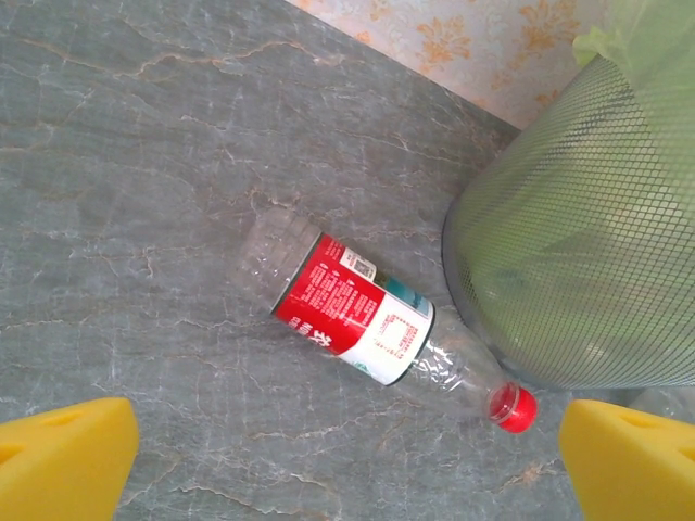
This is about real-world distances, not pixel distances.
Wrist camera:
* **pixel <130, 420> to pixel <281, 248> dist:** 17 centimetres
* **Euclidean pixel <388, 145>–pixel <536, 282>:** 18 centimetres
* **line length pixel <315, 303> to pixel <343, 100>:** 23 centimetres
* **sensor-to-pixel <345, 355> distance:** 27 centimetres
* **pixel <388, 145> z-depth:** 39 centimetres
